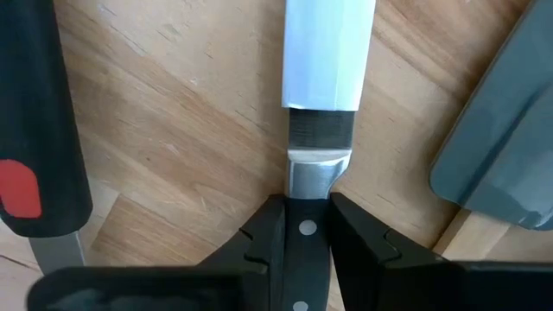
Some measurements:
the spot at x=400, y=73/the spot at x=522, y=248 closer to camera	spot at x=400, y=73
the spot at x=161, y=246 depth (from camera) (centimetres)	12
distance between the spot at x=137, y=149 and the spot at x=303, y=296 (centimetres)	8
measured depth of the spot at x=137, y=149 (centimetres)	10
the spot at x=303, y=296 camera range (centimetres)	11
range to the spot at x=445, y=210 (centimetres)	12
